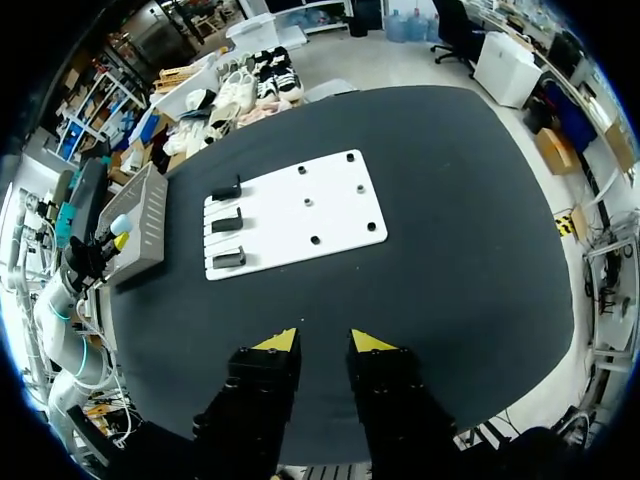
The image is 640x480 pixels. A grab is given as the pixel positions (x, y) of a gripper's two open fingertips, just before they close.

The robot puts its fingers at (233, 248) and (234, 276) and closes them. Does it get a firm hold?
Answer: Yes

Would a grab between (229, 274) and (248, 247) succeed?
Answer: No

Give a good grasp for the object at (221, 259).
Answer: [[232, 249], [236, 274]]

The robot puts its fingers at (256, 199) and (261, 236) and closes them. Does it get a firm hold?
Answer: No

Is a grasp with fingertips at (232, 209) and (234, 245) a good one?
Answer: Yes

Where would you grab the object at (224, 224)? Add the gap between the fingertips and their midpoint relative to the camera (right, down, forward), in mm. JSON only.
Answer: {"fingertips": [[231, 215], [234, 237]], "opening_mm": 40, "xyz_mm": [-150, -40, 322]}

